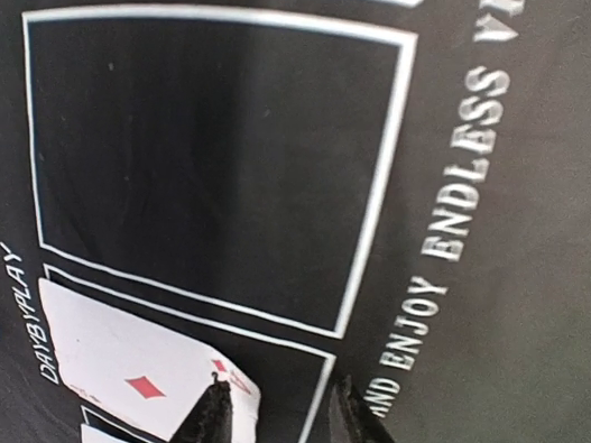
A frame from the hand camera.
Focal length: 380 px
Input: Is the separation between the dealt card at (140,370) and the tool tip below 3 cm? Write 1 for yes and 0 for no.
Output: 0
